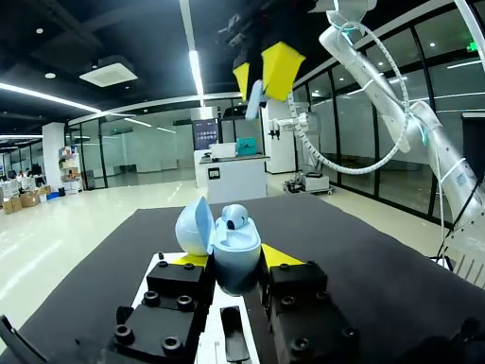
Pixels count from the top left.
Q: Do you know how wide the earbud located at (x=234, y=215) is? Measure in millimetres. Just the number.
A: 15
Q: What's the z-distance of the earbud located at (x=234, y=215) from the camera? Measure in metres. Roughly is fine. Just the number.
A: 0.11
